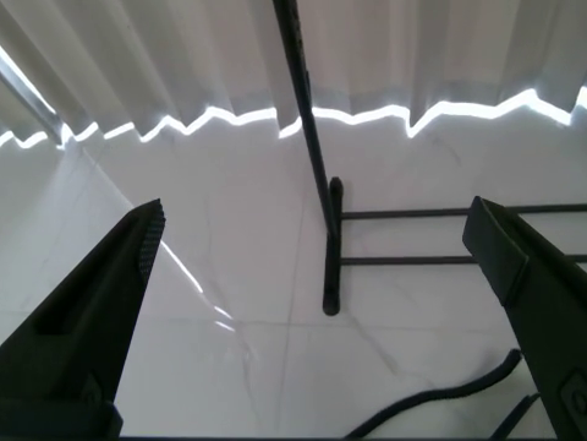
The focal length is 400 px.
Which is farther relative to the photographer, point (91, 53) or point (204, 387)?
point (91, 53)

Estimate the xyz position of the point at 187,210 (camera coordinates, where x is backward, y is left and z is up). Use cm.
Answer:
(-118.7, 31.8, 3.0)

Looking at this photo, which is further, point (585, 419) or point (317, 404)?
point (317, 404)

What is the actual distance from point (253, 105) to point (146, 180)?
16.76 inches

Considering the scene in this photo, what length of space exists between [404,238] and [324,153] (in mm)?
369

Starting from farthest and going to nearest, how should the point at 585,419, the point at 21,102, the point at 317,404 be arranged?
the point at 21,102
the point at 317,404
the point at 585,419

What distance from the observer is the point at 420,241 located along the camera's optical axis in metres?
1.010

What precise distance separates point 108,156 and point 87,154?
0.295ft

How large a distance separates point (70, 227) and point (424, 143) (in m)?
1.112

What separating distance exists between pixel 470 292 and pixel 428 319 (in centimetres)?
11.8

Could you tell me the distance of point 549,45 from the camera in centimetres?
106.7

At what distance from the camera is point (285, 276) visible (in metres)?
1.009

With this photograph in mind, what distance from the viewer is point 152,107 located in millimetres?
1345

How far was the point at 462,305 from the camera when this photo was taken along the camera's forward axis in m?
0.902

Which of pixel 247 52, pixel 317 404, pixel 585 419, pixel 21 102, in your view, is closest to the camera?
pixel 585 419

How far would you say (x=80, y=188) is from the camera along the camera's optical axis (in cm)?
131.6

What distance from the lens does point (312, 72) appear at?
3.967 ft

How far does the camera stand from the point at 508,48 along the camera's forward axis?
1.072 metres

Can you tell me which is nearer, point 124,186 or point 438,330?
point 438,330

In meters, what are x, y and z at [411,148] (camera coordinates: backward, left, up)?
(-1.182, -0.344, 0.209)

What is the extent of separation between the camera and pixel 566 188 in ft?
3.368

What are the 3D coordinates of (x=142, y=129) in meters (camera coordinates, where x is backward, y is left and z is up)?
(-1.389, 0.532, 0.320)

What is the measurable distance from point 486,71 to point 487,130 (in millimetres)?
164
